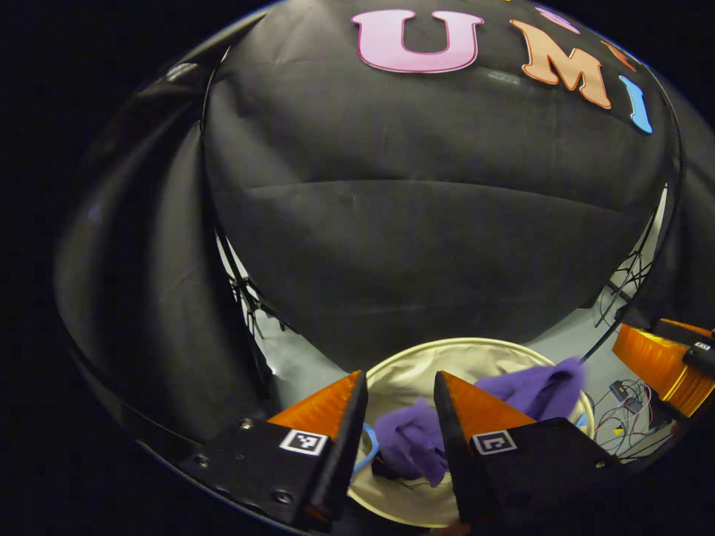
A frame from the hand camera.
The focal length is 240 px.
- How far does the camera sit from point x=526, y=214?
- 0.407 meters
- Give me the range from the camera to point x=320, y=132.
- 0.366 meters
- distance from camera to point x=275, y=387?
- 0.772 meters
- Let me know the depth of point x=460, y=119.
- 0.329 meters
